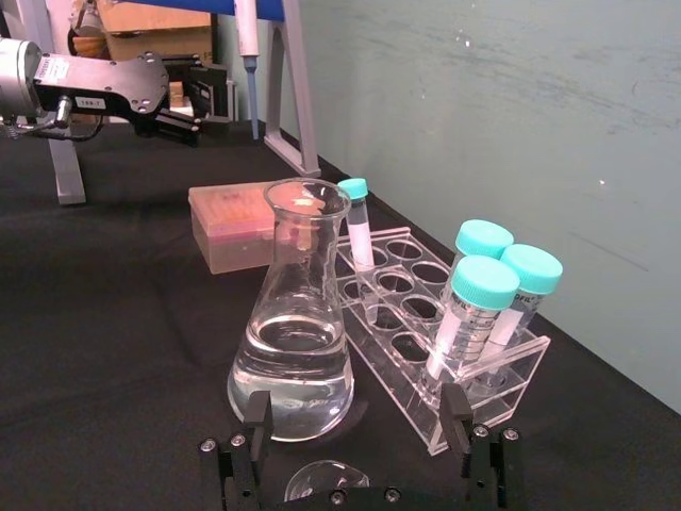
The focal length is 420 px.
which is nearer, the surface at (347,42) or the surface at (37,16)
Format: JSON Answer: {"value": "surface at (37,16)"}
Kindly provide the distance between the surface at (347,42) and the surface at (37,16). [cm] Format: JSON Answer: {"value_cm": 76.0}
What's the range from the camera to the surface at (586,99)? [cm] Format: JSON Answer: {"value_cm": 58.8}
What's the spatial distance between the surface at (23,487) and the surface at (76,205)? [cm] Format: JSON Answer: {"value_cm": 33.1}
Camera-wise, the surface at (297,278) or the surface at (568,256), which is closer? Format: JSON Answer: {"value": "surface at (297,278)"}
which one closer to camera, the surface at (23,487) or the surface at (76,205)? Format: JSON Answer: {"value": "surface at (23,487)"}
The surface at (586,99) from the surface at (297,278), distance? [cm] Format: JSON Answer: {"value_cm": 57.4}
